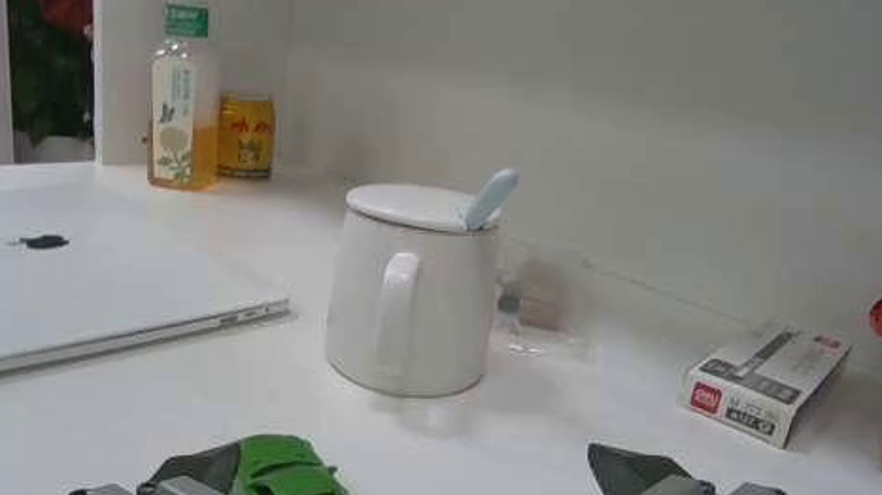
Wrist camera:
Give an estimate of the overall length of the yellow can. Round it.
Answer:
9 centimetres
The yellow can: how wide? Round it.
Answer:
5 centimetres
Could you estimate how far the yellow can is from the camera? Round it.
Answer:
76 centimetres
